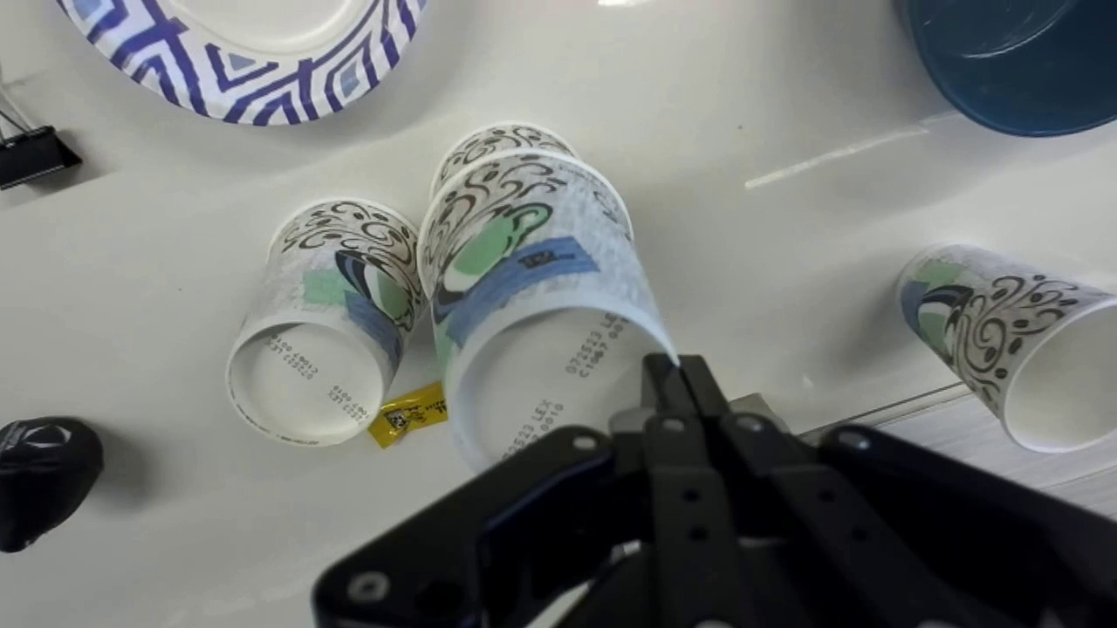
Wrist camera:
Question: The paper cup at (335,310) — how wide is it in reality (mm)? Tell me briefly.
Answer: Looks like 61 millimeters.

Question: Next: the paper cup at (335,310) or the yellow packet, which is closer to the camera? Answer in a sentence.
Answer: That's the paper cup.

